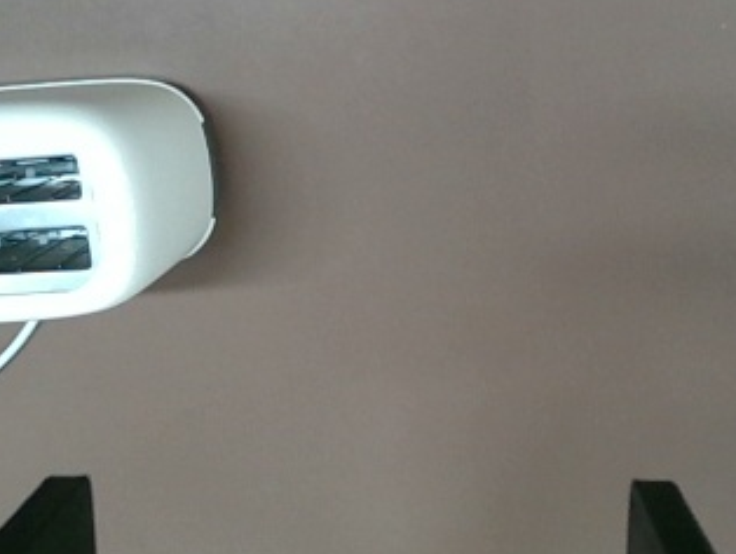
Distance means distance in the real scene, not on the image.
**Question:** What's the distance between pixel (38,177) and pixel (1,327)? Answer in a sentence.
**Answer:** As the crow flies, pixel (38,177) to pixel (1,327) is 0.215 meters.

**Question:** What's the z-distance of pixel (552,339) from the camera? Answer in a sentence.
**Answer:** The distance from the camera to pixel (552,339) is 0.683 meters.

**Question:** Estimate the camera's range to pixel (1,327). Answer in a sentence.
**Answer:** The distance between the camera and pixel (1,327) comes out to 0.729 meters.

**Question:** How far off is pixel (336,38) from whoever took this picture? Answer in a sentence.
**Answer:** The camera sees pixel (336,38) at a depth of 0.638 meters.

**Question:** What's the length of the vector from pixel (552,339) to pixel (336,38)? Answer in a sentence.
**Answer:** The estimated distance from pixel (336,38) to pixel (552,339) is 0.273 meters.

